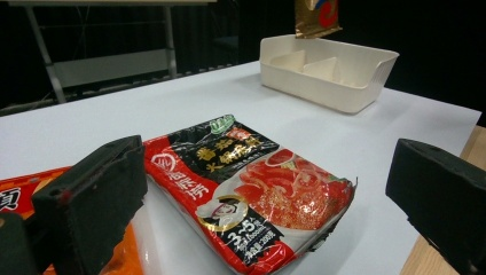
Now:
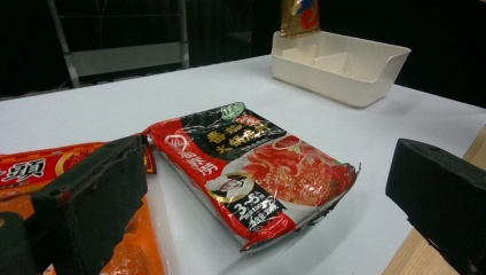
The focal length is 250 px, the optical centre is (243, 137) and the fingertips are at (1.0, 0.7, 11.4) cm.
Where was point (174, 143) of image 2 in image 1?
[162, 163]
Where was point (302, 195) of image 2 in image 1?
[299, 218]
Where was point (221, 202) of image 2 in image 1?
[214, 231]
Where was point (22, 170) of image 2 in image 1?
out of view
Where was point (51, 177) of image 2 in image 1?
[26, 208]
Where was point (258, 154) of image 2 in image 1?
[250, 172]
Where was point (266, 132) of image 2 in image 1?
[258, 146]
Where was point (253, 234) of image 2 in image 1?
[250, 267]
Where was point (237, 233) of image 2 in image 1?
[232, 266]
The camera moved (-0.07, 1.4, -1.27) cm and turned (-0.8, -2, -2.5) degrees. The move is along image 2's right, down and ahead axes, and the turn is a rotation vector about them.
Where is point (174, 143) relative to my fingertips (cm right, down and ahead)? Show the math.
Match in image 1: (162, 163)
Lens distortion: small
With the camera's turn undone = (162, 163) rotated by (0.8, 2, 2.5) degrees = (171, 156)
Parallax in y = 156 - 143 = 13 px
Pixels from centre = 156 - 137 = 19 px
Depth = (focal length × move down - pixels from centre × move ahead) / parallax = (250 × 1.4 - 19 × (-1.27)) / 13 = (350 - (-24.13)) / 13 = 374.13 / 13 = 28.8 cm
Right of the camera = (x - centre x) × depth / focal length = (174 - 243) × 28.8 / 250 = -7.9 cm
Down from the camera = (y - centre y) × depth / focal length = (143 - 137) × 28.8 / 250 = 0.7 cm
From the fingertips = (right, down, depth) - fingertips = (-7.9, 0.7, 28.8) - (1.0, 0.7, 11.4) = (-8.9, 0.0, 17.4) cm
Between the fingers? no
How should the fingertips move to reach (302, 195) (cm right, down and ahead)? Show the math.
Match in image 1: (299, 218)
Lens distortion: small
With the camera's turn undone = (299, 218) rotated by (0.8, 2, 2.5) degrees = (304, 217)
Parallax in y = 217 - 195 = 22 px
Pixels from centre = 217 - 137 = 80 px
Depth = (focal length × move down - pixels from centre × move ahead) / parallax = (250 × 1.4 - 80 × (-1.27)) / 22 = (350 - (-101.6)) / 22 = 451.6 / 22 = 20.5 cm
Right of the camera = (x - centre x) × depth / focal length = (302 - 243) × 20.5 / 250 = 4.8 cm
Down from the camera = (y - centre y) × depth / focal length = (195 - 137) × 20.5 / 250 = 4.8 cm
From the fingertips = (right, down, depth) - fingertips = (4.8, 4.8, 20.5) - (1.0, 0.7, 11.4) = (3.8, 4.1, 9.1) cm
Between the fingers? no
